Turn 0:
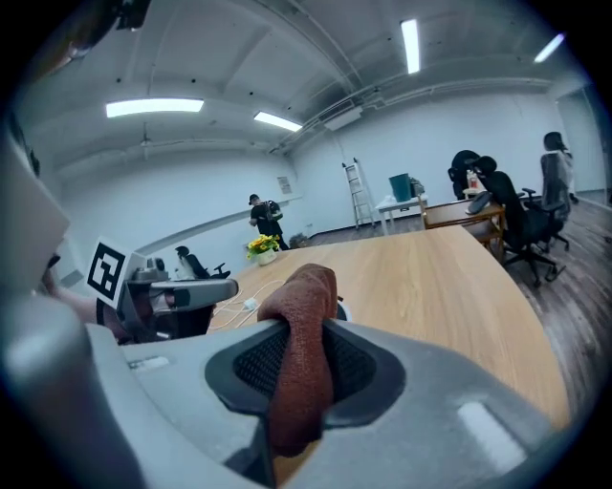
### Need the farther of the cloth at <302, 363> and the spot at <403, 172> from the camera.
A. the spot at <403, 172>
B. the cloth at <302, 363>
A

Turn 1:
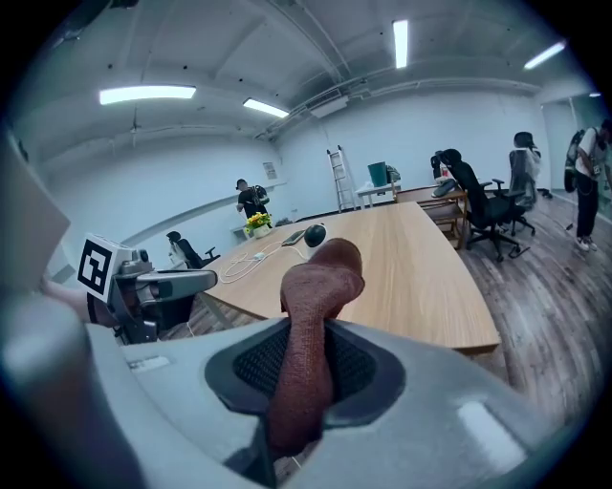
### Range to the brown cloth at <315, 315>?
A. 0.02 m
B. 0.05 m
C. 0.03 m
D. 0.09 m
D

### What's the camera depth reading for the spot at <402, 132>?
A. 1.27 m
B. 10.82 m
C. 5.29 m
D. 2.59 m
D

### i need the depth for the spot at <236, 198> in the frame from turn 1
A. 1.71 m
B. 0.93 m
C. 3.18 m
C

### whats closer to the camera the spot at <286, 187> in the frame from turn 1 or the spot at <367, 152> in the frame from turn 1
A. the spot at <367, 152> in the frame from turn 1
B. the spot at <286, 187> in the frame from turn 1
A

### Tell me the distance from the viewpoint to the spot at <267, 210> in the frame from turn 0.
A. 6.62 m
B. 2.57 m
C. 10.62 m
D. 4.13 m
B

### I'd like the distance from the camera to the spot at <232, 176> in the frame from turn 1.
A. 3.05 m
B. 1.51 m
A

